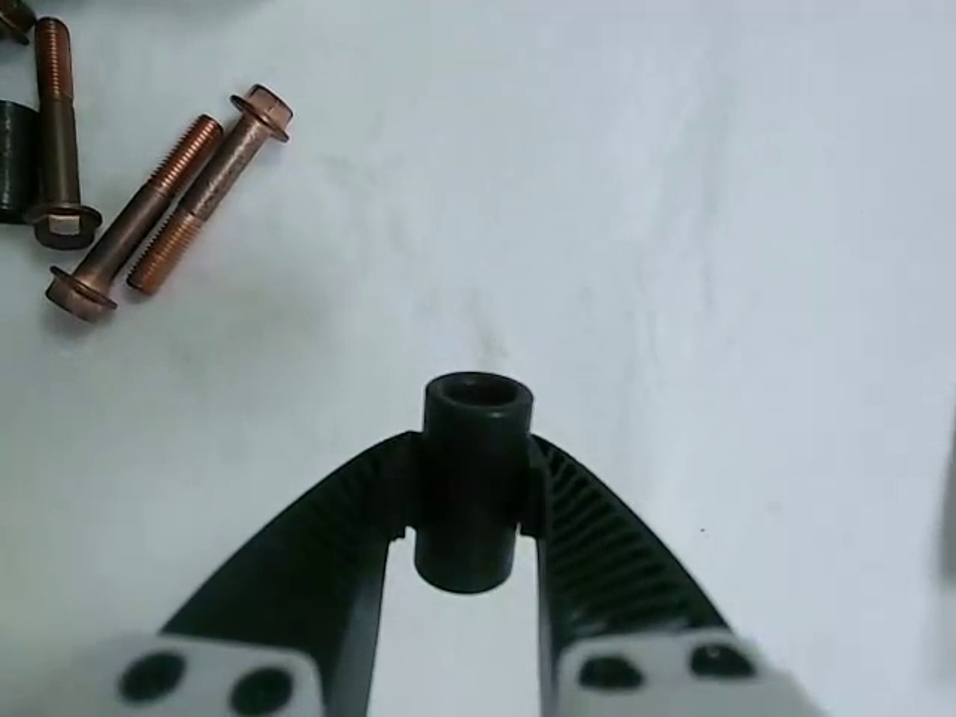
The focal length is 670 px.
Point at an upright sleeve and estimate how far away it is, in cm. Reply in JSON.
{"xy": [475, 478], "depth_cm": 12.5}
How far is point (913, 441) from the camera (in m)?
0.231
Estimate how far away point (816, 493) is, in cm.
22.8
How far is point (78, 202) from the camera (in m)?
0.208
